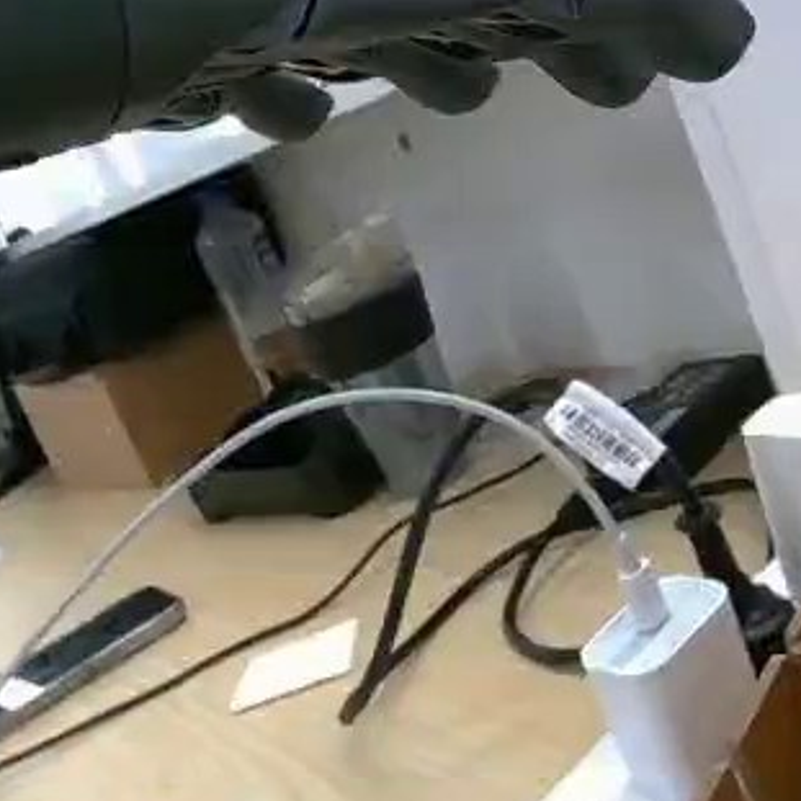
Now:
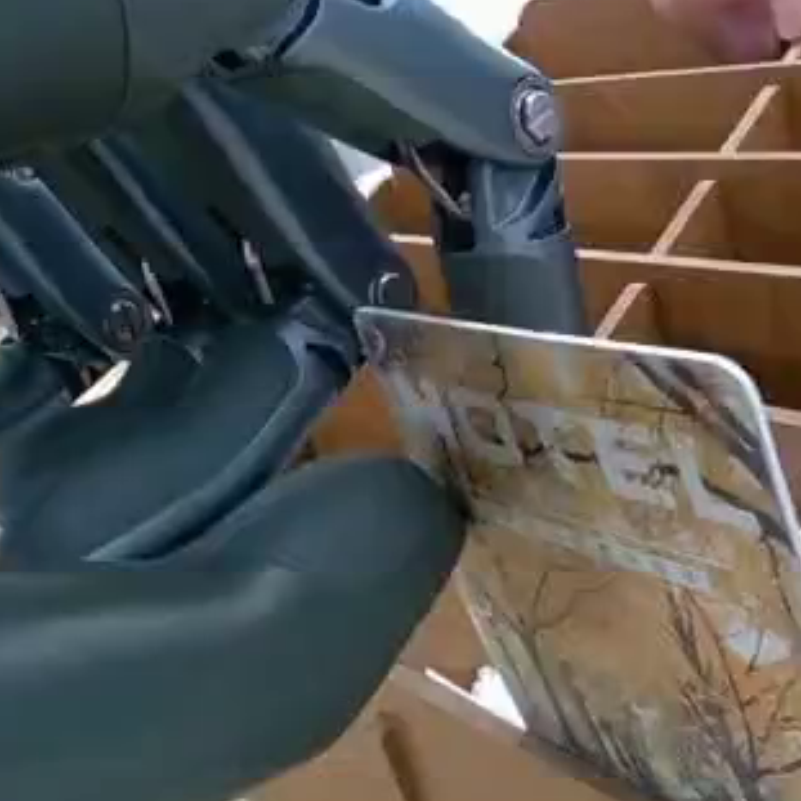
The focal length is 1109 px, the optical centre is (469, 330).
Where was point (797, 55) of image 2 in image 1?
out of view
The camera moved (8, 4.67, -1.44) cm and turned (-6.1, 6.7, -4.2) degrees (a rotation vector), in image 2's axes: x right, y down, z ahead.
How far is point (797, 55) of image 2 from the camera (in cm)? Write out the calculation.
Match in image 1: out of view, so can't triangulate
Depth by eye ~ 20.2 cm
